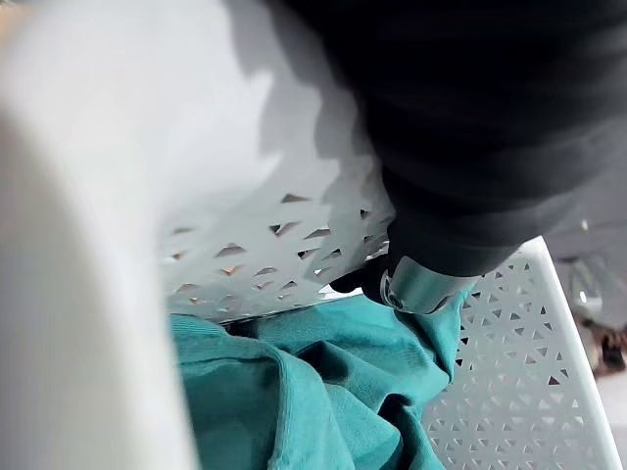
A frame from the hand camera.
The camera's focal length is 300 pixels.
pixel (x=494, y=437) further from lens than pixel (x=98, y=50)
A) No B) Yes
B
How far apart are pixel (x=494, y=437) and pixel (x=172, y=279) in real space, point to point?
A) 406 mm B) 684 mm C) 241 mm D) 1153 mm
C
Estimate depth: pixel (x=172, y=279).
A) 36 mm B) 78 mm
B
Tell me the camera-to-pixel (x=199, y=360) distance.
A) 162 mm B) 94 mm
B
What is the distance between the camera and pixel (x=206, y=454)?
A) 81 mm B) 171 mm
A
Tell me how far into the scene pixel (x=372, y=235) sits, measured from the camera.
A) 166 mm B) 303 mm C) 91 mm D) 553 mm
C
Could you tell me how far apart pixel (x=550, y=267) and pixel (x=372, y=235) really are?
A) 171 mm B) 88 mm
A
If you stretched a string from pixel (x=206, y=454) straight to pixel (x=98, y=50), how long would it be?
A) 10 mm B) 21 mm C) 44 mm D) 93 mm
D
